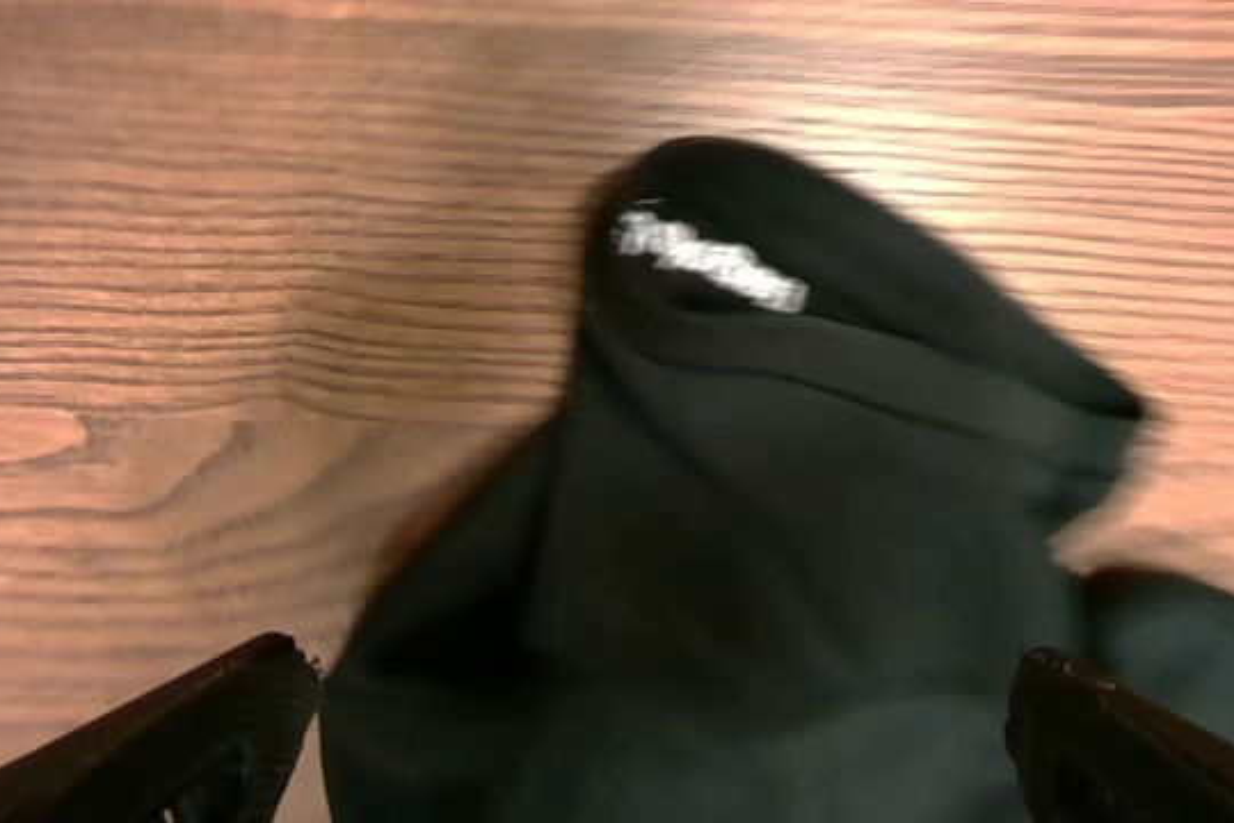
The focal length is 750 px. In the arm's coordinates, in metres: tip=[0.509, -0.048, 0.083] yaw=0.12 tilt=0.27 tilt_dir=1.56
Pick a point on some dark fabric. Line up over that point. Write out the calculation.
Dark fabric: at (711, 620)
Spot straight below the gripper: (643, 487)
Gap right in the picture ≈ 0.017 m
Gap up in the picture ≈ -0.034 m
Picture right, in the arm's axes = (cos(yaw), sin(yaw)) = (cos(0.12), sin(0.12)) = (0.993, 0.120)
Picture up, in the arm's axes = (-sin(yaw), cos(yaw)) = (-0.120, 0.993)
Move = gap right × picture right + gap up × picture up = 0.017 × (0.993, 0.120) + (-0.034) × (-0.120, 0.993) = (0.021, -0.032) m
Goal = tip + move = (0.509, -0.048) + (0.021, -0.032) = (0.530, -0.080) m
Distance to move = √(0.021² + (-0.032)²) = 0.038 m
Lined up before the move (within 0.02 m)? 0.038 ≥ 0.02, so no
